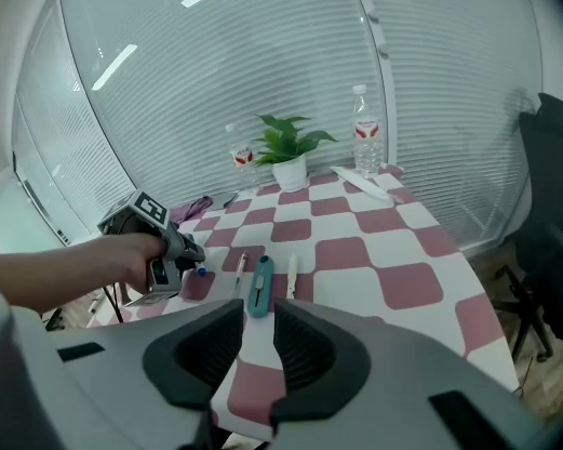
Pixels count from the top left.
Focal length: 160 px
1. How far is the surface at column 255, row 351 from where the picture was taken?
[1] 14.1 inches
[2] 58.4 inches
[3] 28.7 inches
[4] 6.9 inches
4
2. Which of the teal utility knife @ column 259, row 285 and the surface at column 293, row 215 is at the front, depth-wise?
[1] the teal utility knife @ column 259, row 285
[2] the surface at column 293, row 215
1
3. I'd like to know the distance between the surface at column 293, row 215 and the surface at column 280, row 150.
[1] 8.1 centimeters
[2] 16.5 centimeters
2
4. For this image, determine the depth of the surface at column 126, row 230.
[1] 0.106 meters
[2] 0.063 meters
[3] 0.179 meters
3
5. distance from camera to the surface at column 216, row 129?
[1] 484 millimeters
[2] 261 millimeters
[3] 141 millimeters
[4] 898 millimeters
1
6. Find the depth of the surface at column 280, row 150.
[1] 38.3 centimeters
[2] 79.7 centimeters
1
